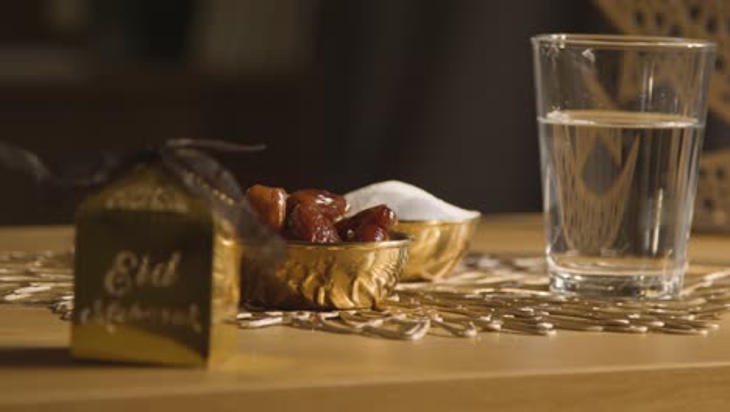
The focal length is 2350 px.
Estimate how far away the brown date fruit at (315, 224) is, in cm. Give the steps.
Endpoints: (283, 232), (339, 237)
Real span ≈ 2.4 cm
Span in the image = sqrt((339 - 283)^2 + (237 - 232)^2) = 56 px
Depth = focal length * real span / span in the image = 2350 * 2.4 / 56 = 100.7 cm
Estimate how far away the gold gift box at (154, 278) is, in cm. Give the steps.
Endpoints: (154, 166), (154, 363)
Real span ≈ 7.5 cm
Span in the image = 363 - 166 = 197 px
Depth = focal length * real span / span in the image = 2350 * 7.5 / 197 = 89.5 cm
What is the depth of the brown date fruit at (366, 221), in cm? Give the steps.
Endpoints: (339, 235), (396, 217)
Real span ≈ 2.6 cm
Span in the image = sqrt((396 - 339)^2 + (235 - 217)^2) = 60 px
Depth = focal length * real span / span in the image = 2350 * 2.6 / 60 = 101.8 cm
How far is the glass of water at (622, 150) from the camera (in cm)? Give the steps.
Endpoints: (622, 35), (622, 296)
Real span ≈ 11.7 cm
Span in the image = 296 - 35 = 261 px
Depth = focal length * real span / span in the image = 2350 * 11.7 / 261 = 105.3 cm
